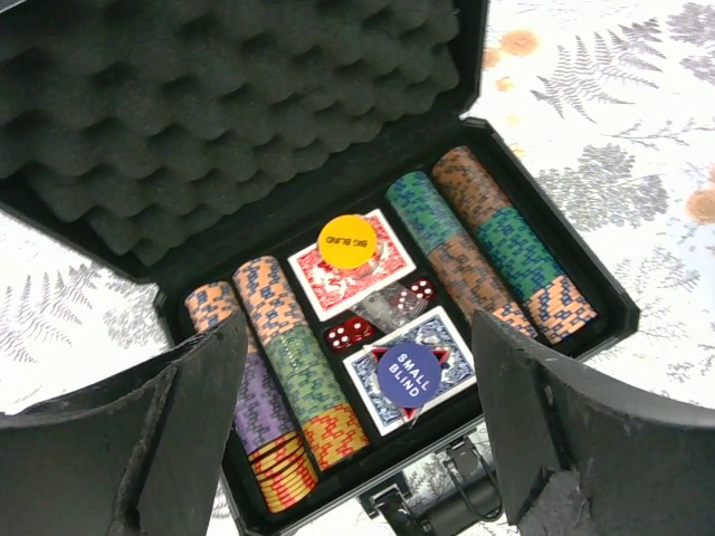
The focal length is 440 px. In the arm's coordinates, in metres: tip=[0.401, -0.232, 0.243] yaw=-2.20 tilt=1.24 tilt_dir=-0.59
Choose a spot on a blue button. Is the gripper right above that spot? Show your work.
Blue button: at (404, 375)
Where the gripper would land: (392, 387)
Gap right in the picture ≈ 0.009 m
Gap up in the picture ≈ 0.008 m
Picture right, in the arm's axes = (cos(yaw), sin(yaw)) = (cos(-2.20), sin(-2.20)) = (-0.589, -0.808)
Picture up, in the arm's axes = (-sin(yaw), cos(yaw)) = (0.808, -0.589)
Move = gap right × picture right + gap up × picture up = 0.009 × (-0.589, -0.808) + 0.008 × (0.808, -0.589) = (0.001, -0.012) m
Target = tip + move = (0.401, -0.232) + (0.001, -0.012) = (0.402, -0.244) m
Distance to move = √(0.001² + (-0.012)²) = 0.012 m
Lined up (within 0.02 m)? 0.012 < 0.02, so yes
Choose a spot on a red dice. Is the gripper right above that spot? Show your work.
Red dice: at (350, 331)
Where the gripper would land: (392, 387)
Gap right in the picture ≈ -0.034 m
Gap up in the picture ≈ 0.046 m
Picture right, in the arm's axes = (cos(yaw), sin(yaw)) = (cos(-2.20), sin(-2.20)) = (-0.589, -0.808)
Picture up, in the arm's axes = (-sin(yaw), cos(yaw)) = (0.808, -0.589)
Move = gap right × picture right + gap up × picture up = -0.034 × (-0.589, -0.808) + 0.046 × (0.808, -0.589) = (0.057, 0.000) m
Target = tip + move = (0.401, -0.232) + (0.057, 0.000) = (0.458, -0.232) m
Distance to move = √(0.057² + 0.000²) = 0.057 m
Lined up (within 0.02 m)? 0.057 ≥ 0.02, so no
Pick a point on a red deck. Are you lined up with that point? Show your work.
Red deck: at (369, 274)
Where the gripper would land: (392, 387)
Gap right in the picture ≈ -0.018 m
Gap up in the picture ≈ 0.092 m
Picture right, in the arm's axes = (cos(yaw), sin(yaw)) = (cos(-2.20), sin(-2.20)) = (-0.589, -0.808)
Picture up, in the arm's axes = (-sin(yaw), cos(yaw)) = (0.808, -0.589)
Move = gap right × picture right + gap up × picture up = -0.018 × (-0.589, -0.808) + 0.092 × (0.808, -0.589) = (0.085, -0.040) m
Target = tip + move = (0.401, -0.232) + (0.085, -0.040) = (0.486, -0.272) m
Distance to move = √(0.085² + (-0.040)²) = 0.094 m
Lined up (within 0.02 m)? 0.094 ≥ 0.02, so no
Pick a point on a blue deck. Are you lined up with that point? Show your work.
Blue deck: at (447, 341)
Where the gripper would land: (392, 387)
Gap right in the picture ≈ 0.043 m
Gap up in the picture ≈ 0.035 m
Picture right, in the arm's axes = (cos(yaw), sin(yaw)) = (cos(-2.20), sin(-2.20)) = (-0.589, -0.808)
Picture up, in the arm's axes = (-sin(yaw), cos(yaw)) = (0.808, -0.589)
Move = gap right × picture right + gap up × picture up = 0.043 × (-0.589, -0.808) + 0.035 × (0.808, -0.589) = (0.003, -0.055) m
Target = tip + move = (0.401, -0.232) + (0.003, -0.055) = (0.404, -0.287) m
Distance to move = √(0.003² + (-0.055)²) = 0.055 m
Lined up (within 0.02 m)? 0.055 ≥ 0.02, so no
